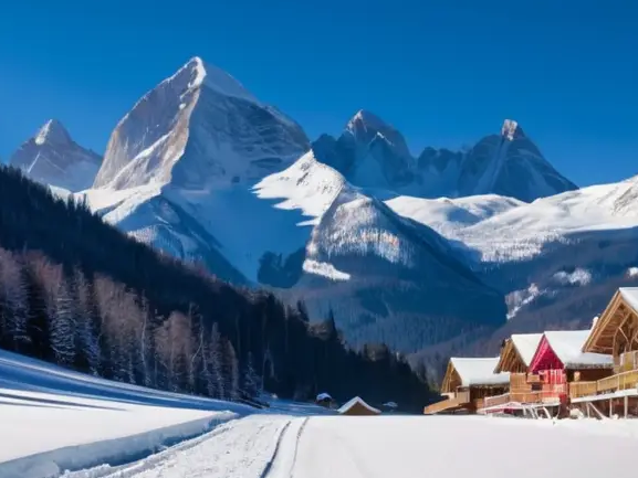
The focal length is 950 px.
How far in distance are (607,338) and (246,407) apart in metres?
30.3

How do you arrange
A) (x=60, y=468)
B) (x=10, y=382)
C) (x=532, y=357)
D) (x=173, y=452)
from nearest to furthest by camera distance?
1. (x=60, y=468)
2. (x=173, y=452)
3. (x=10, y=382)
4. (x=532, y=357)

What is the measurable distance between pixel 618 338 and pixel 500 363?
27516 mm

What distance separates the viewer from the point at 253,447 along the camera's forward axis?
2410 centimetres

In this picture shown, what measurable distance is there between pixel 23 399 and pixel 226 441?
14448 mm

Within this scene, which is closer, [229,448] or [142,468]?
[142,468]

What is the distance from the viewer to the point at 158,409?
4717 centimetres

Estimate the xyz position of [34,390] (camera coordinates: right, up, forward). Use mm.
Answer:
(-13799, -7356, 45812)

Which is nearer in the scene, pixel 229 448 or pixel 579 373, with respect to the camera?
pixel 229 448

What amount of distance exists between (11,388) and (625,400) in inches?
1146

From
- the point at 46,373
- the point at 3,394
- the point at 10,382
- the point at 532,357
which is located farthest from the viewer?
the point at 532,357

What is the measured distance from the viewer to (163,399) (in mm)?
61002

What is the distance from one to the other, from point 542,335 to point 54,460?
178 ft

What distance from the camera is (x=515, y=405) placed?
2810 inches

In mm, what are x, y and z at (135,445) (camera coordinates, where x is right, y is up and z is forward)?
(-4146, -4670, 21363)

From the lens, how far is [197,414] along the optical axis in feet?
140

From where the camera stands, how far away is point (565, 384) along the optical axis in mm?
60521

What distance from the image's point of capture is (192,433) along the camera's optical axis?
98.1 ft

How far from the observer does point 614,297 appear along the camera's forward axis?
46137 mm

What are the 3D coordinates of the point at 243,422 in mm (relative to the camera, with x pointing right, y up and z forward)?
(-3273, -7983, 41251)

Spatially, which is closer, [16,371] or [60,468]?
[60,468]

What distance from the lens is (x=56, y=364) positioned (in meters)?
77.3

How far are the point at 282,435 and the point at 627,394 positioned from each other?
831 inches
